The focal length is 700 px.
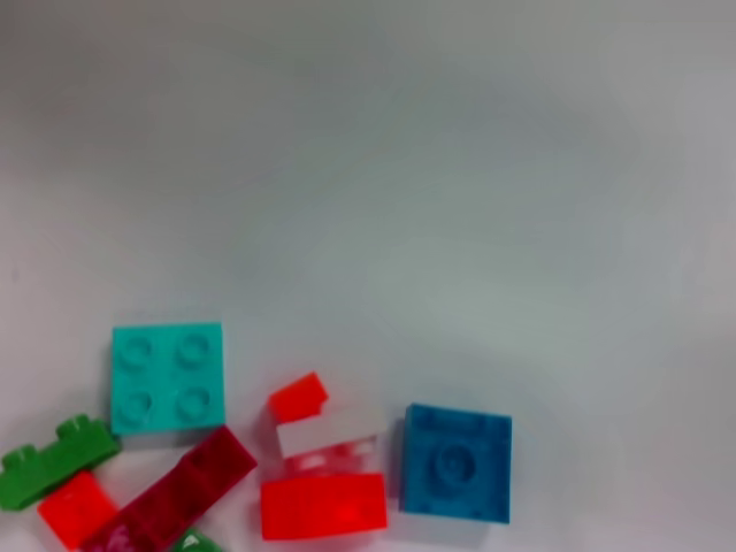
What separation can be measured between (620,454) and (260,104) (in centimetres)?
16.7

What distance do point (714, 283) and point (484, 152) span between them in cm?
9.4

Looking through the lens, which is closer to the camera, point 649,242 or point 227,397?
point 227,397

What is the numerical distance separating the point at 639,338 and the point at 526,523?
0.075 meters

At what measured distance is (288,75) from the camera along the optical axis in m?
0.249

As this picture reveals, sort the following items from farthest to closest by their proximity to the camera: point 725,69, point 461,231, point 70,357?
point 725,69 > point 461,231 > point 70,357

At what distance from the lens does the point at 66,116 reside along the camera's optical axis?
0.230 metres

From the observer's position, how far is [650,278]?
0.812 feet

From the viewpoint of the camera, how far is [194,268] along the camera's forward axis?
222 mm

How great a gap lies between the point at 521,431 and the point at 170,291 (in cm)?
11.9

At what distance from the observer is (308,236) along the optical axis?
23.2 cm

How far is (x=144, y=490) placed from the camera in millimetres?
201

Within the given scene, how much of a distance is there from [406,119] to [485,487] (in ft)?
0.421

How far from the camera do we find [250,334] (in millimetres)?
219

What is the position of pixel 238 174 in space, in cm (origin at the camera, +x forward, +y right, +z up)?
(23.4, -4.0, 3.6)

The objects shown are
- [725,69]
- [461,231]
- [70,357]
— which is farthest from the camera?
[725,69]

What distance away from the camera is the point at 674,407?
9.23 inches

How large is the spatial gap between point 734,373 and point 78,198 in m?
0.225

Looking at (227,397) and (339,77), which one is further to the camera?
(339,77)

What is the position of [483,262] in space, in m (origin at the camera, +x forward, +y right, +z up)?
(0.239, 0.042, 0.006)

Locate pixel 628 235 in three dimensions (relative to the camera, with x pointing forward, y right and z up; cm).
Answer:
(25.2, 9.6, 1.6)

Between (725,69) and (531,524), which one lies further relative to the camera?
(725,69)

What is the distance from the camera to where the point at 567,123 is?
26.2 centimetres
